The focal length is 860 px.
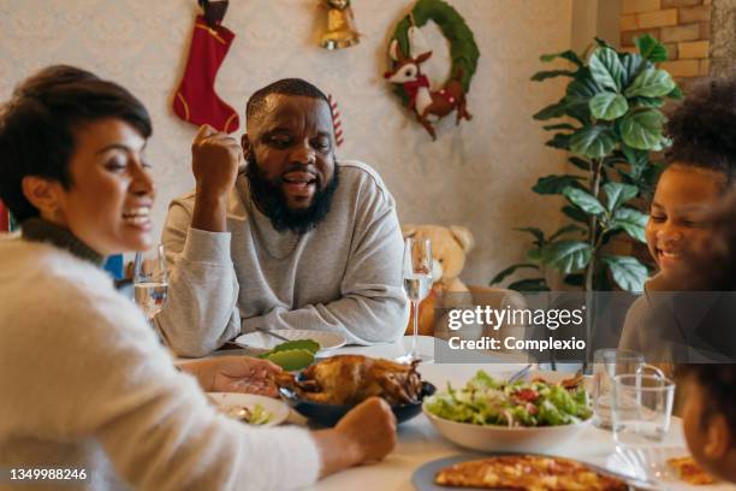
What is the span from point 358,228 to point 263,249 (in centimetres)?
25

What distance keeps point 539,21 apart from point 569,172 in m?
0.83

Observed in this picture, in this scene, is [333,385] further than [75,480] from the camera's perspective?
Yes

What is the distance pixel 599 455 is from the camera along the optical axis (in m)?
1.24

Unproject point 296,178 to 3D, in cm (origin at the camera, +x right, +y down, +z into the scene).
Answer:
(-18, -17, 221)

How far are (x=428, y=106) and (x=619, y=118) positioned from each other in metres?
0.87

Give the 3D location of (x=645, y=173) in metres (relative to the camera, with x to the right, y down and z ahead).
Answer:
(1.29, -0.33, 3.98)

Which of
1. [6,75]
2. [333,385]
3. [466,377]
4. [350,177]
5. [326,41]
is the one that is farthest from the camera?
[326,41]

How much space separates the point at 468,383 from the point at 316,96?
1085mm

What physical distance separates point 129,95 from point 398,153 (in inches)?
121

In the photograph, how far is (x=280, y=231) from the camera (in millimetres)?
2213

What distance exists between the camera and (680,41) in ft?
13.4

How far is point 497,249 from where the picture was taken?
451 centimetres

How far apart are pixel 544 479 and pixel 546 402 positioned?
6.7 inches

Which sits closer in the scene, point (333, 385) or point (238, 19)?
point (333, 385)

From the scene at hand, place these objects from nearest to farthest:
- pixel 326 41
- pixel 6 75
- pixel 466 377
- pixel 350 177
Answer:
pixel 466 377, pixel 350 177, pixel 6 75, pixel 326 41

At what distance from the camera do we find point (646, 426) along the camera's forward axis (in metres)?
1.23

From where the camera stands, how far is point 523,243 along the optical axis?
4.59 m

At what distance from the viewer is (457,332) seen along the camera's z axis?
3320 mm

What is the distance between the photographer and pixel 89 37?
132 inches

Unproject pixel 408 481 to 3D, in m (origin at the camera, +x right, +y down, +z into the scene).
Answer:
(0.05, 0.31, 1.13)

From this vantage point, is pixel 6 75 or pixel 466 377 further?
pixel 6 75

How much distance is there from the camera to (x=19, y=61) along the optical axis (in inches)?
127
